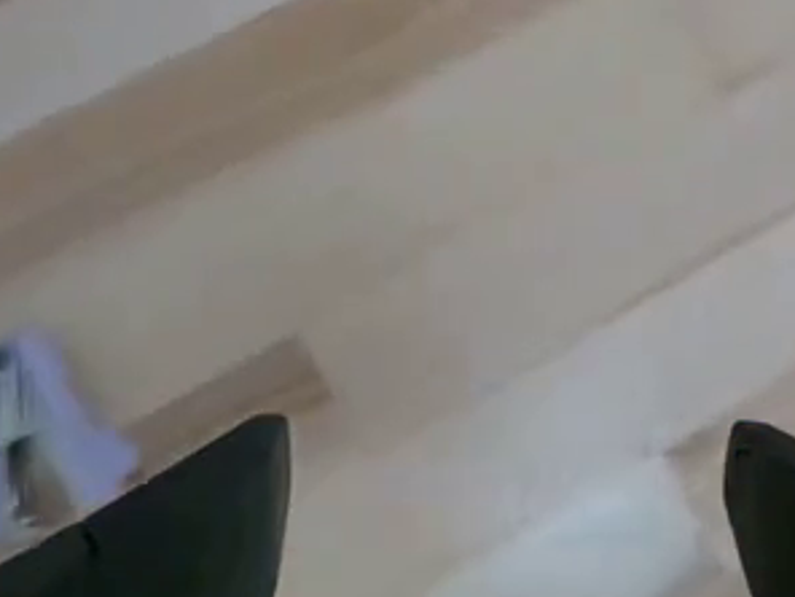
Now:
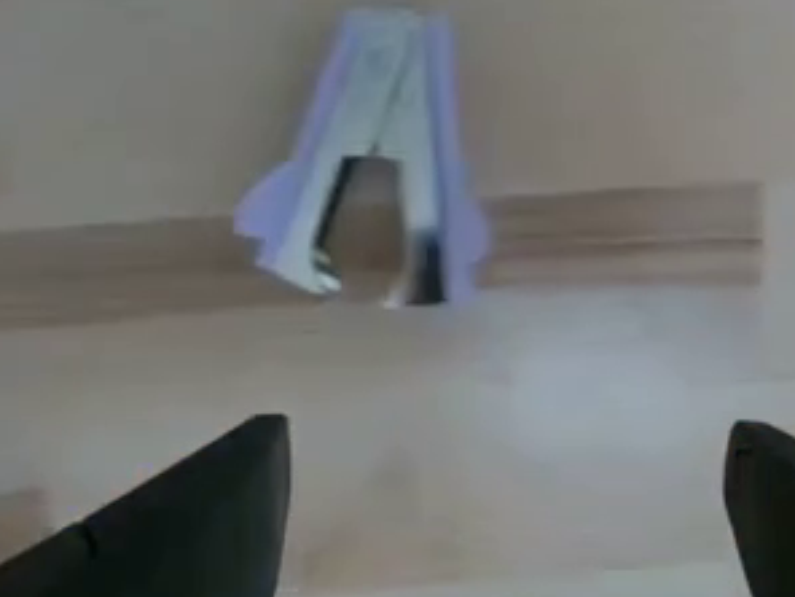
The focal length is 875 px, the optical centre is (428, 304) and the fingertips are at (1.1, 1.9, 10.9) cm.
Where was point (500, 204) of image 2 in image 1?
[137, 425]
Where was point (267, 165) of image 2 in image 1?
out of view
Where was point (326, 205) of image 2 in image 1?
[12, 482]
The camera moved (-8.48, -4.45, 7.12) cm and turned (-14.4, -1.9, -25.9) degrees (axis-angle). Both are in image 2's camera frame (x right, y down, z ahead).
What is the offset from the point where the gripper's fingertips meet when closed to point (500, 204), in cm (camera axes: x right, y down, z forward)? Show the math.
Match in image 1: (137, 425)
Lens distortion: small
With the camera's turn undone = (137, 425) rotated by (14.4, 1.9, 25.9) degrees = (190, 77)
Disparity in x = 190 − 500 = -310 px
Pixels from centre = 190 − 428 = -238 px
Depth = (focal length × move right − pixels from centre × move ahead) ÷ disparity = (875 × (-8.48) − (-238) × 7.12) ÷ (-310) = (-7420 − (-1694.56)) ÷ (-310) = -5725.44 ÷ (-310) = 18.5 cm
Right of the camera = (x − centre x) × depth ÷ focal length = (500 − 428) × 18.5 ÷ 875 = 1.5 cm
Down from the camera = (y − centre y) × depth ÷ focal length = (204 − 304) × 18.5 ÷ 875 = -2.1 cm
Offset = (right, down, depth) − fingertips = (1.5, -2.1, 18.5) − (1.1, 1.9, 10.9) = (0.4, -4.0, 7.6) cm
Would closing now pinch that exact spot? no
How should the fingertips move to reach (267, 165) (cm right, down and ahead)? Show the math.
Match in image 1: out of view, so can't triangulate
Estimated depth ≈ 17.3 cm
Right of the camera = (x − centre x) × depth ÷ focal length = (267 − 428) × 17.3 ÷ 875 = -3.2 cm
Down from the camera = (y − centre y) × depth ÷ focal length = (165 − 304) × 17.3 ÷ 875 = -2.7 cm
Offset = (right, down, depth) − fingertips = (-3.2, -2.7, 17.3) − (1.1, 1.9, 10.9) = (-4.3, -4.6, 6.4) cm
Would closing now pinch that exact spot? no
